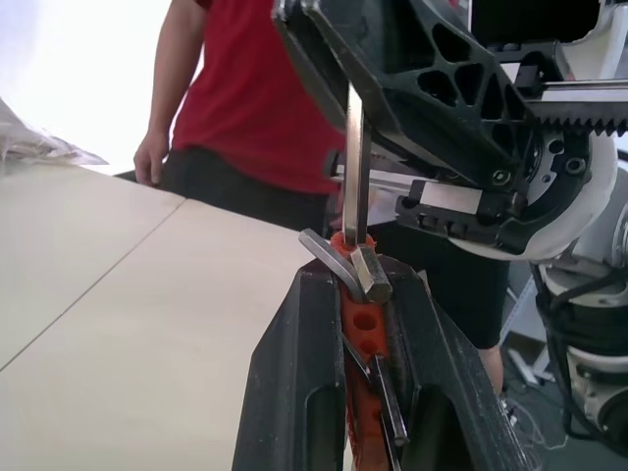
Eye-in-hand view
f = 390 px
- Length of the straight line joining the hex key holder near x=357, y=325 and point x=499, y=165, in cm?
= 5
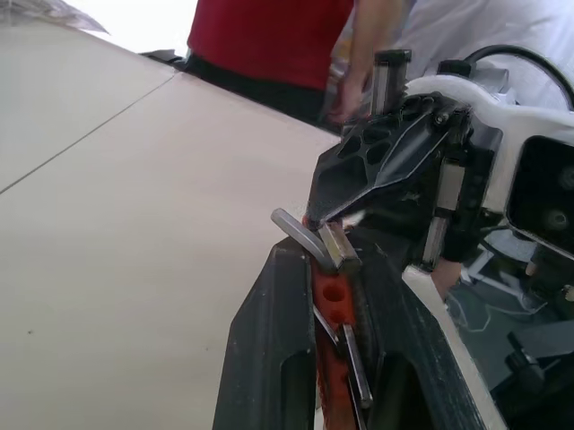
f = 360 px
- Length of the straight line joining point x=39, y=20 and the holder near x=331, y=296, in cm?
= 72
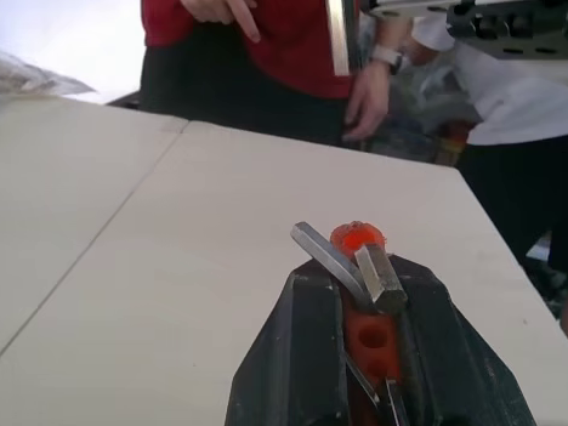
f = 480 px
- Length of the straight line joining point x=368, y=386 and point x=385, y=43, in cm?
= 76
